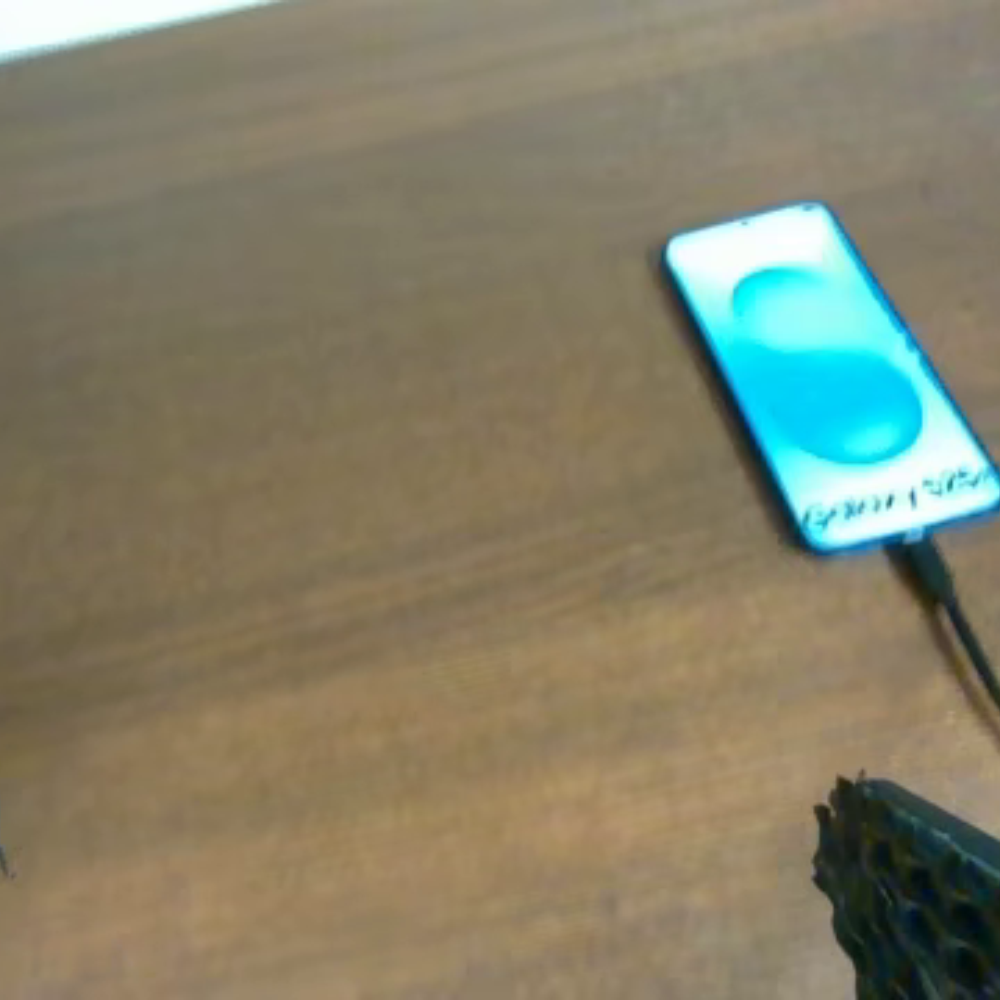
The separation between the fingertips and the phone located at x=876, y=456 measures 11.6 in.
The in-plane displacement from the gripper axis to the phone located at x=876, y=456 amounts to 6.6 in to the right and 2.3 in down.
